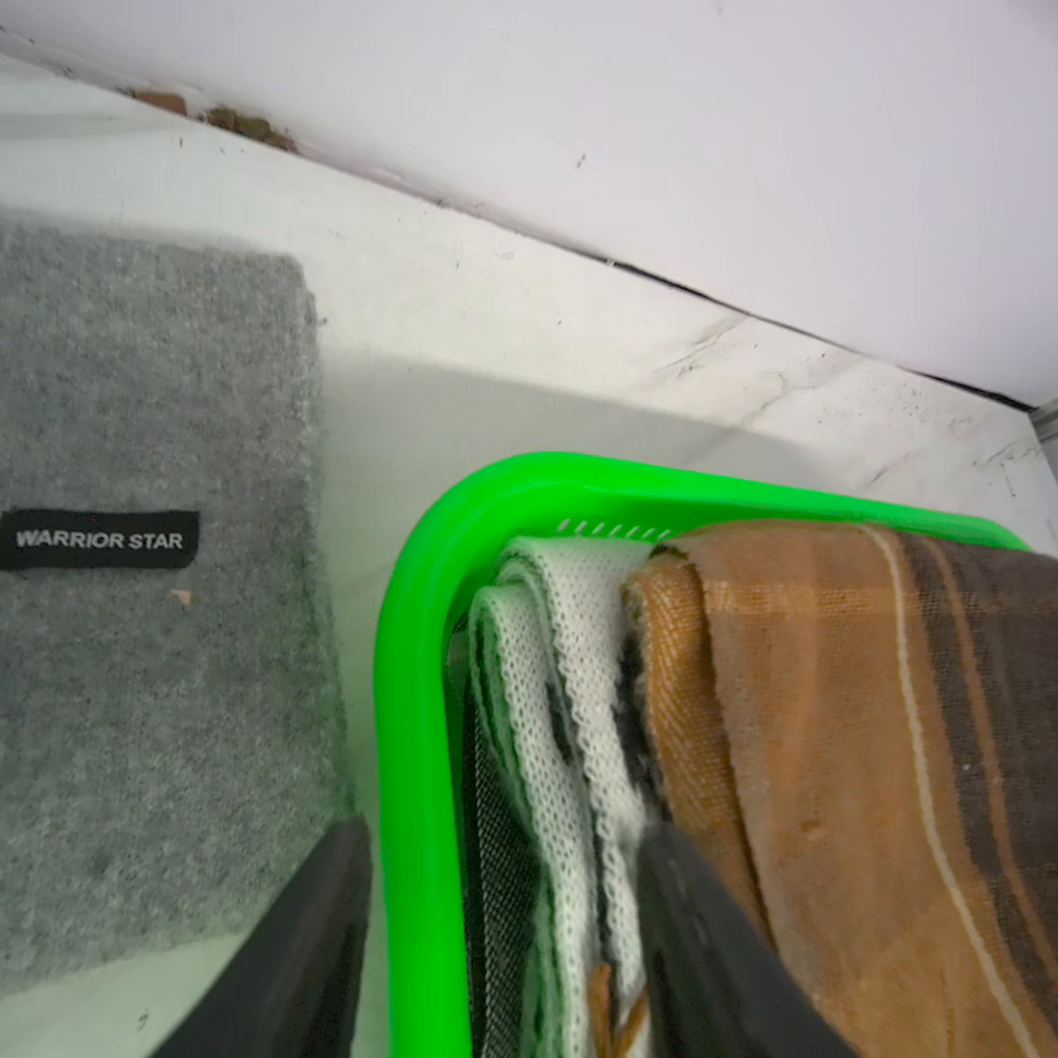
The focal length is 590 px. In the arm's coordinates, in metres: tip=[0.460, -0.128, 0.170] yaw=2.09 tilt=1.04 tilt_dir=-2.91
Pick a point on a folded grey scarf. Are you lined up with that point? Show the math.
Folded grey scarf: at (0, 549)
Where the gripper would land if lowered vertically: (410, 860)
Error right in the picture ≈ -0.113 m
Error up in the picture ≈ 0.072 m
Picture right, in the arm's axes = (cos(yaw), sin(yaw)) = (cos(2.09), sin(2.09)) = (-0.496, 0.868)
Picture up, in the arm's axes = (-sin(yaw), cos(yaw)) = (-0.868, -0.496)
Move = error right × picture right + error up × picture up = -0.113 × (-0.496, 0.868) + 0.072 × (-0.868, -0.496) = (-0.006, -0.134) m
New position = tip + move = (0.460, -0.128) + (-0.006, -0.134) = (0.454, -0.262) m
Length of the move = √((-0.006)² + (-0.134)²) = 0.134 m
Lined up (within 0.02 m)? 0.134 ≥ 0.02, so no
